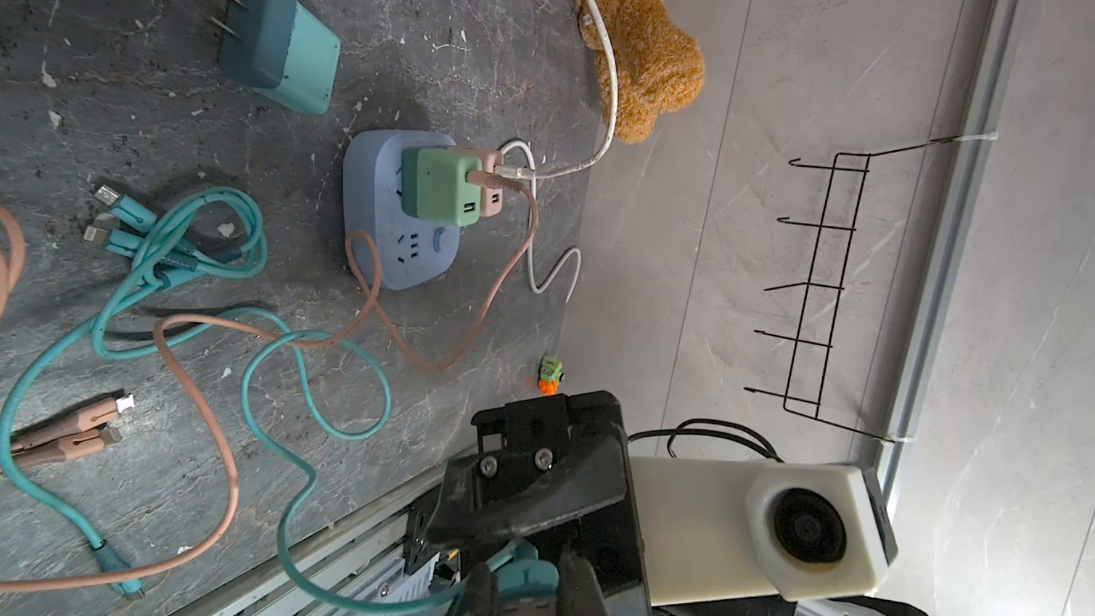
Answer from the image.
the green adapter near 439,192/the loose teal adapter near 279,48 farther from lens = green adapter
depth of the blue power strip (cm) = 32
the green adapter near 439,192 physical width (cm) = 5
